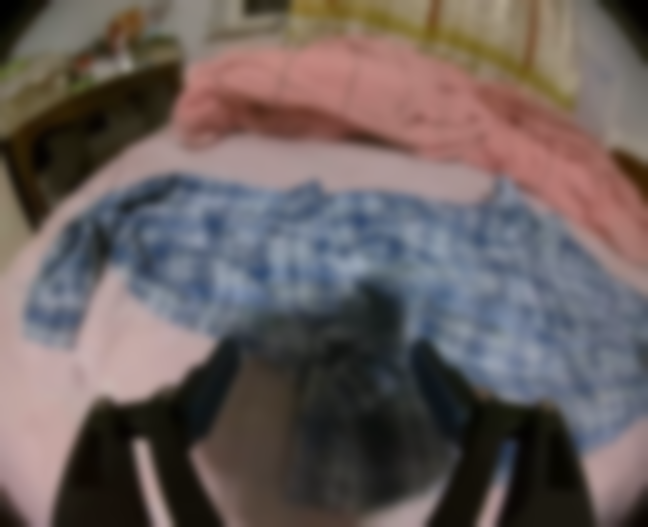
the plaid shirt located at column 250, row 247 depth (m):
0.21
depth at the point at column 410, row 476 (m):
0.10
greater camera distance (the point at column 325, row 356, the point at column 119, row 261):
point at column 119, row 261
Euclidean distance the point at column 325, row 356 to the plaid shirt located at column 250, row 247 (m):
0.11
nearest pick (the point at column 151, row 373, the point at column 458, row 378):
point at column 458, row 378
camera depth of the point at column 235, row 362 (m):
0.10
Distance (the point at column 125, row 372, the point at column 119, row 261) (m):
0.11
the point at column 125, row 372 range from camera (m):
0.13
